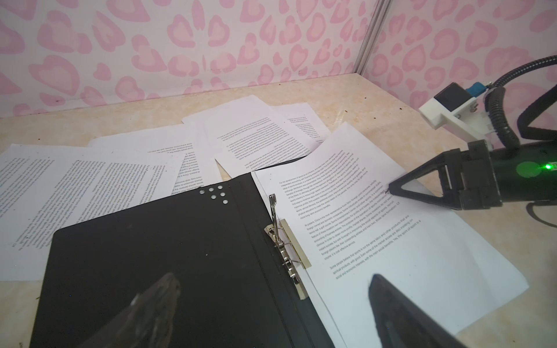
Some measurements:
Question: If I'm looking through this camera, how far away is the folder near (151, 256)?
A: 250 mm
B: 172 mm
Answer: A: 250 mm

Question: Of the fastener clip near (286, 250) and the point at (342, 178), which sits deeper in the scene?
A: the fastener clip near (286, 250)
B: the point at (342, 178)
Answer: B: the point at (342, 178)

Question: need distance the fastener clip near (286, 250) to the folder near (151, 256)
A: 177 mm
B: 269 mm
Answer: A: 177 mm

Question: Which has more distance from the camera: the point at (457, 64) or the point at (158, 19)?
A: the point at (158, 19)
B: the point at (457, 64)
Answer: B: the point at (457, 64)

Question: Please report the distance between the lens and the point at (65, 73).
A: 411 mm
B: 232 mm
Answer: A: 411 mm

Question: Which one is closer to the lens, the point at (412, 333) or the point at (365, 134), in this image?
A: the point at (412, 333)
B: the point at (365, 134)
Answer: A: the point at (412, 333)

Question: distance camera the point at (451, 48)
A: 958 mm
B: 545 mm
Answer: B: 545 mm

